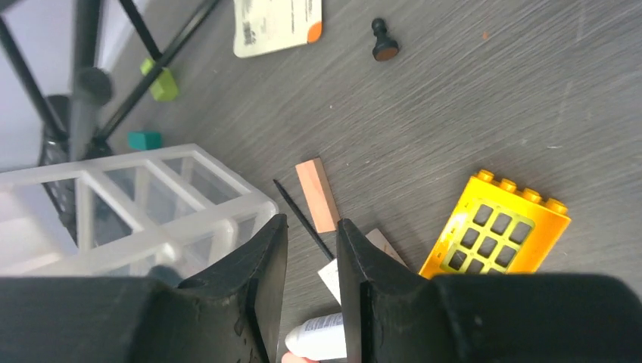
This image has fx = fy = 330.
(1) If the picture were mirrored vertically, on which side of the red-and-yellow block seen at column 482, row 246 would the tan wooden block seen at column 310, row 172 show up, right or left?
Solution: left
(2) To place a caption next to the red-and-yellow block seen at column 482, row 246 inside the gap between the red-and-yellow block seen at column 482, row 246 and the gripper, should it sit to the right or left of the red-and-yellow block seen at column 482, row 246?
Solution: left
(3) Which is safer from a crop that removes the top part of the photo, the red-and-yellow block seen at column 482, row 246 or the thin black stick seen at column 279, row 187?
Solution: the red-and-yellow block
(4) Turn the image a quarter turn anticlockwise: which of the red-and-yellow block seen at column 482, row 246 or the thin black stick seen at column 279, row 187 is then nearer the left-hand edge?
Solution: the thin black stick
